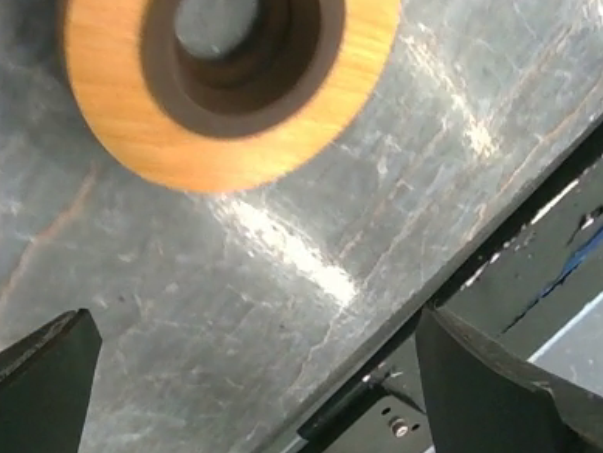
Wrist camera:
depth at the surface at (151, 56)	174 millimeters
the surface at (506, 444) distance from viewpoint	99 millimeters
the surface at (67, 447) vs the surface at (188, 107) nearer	the surface at (67, 447)
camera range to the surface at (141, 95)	180 millimeters
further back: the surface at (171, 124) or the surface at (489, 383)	the surface at (171, 124)
